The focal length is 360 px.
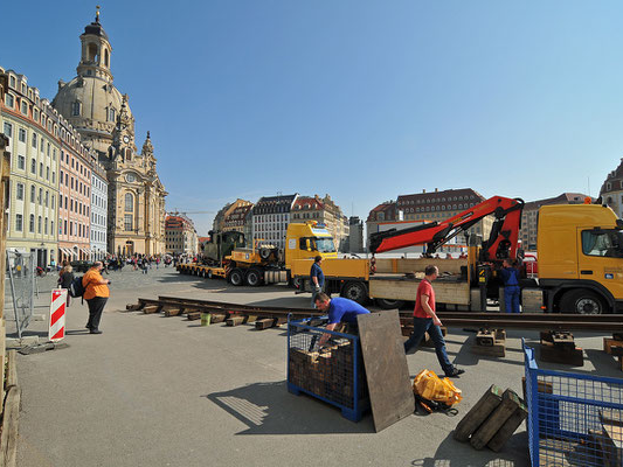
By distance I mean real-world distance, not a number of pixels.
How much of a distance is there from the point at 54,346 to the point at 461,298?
10.0 metres

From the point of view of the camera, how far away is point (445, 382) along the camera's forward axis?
4.86 meters

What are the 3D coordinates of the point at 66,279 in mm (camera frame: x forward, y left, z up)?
(11786, 8213, -1549)

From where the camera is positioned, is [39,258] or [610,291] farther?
[39,258]

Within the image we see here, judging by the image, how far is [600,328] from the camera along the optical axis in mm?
7228

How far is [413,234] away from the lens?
43.9 feet

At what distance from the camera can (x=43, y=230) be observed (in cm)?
4238

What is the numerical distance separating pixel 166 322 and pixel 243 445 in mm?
7790

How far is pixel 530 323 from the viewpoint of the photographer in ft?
25.0

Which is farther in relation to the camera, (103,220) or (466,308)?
(103,220)

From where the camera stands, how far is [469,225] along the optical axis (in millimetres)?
12691

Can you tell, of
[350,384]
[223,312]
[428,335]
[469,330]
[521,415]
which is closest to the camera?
[521,415]

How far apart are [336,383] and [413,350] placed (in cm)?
279

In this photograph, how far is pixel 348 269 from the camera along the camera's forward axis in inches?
508

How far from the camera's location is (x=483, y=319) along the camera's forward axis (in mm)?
8795

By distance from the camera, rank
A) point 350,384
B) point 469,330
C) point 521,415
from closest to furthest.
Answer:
point 521,415
point 350,384
point 469,330

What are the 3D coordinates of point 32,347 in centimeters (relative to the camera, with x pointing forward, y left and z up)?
(742, 591, -241)

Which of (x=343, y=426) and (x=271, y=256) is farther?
(x=271, y=256)

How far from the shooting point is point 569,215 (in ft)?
31.8

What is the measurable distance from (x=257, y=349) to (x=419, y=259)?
7.09 metres

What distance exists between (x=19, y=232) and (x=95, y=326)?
37.9m

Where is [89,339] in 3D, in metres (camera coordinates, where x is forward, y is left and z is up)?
(8.55, 5.38, -2.56)

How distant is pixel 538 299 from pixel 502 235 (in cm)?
271
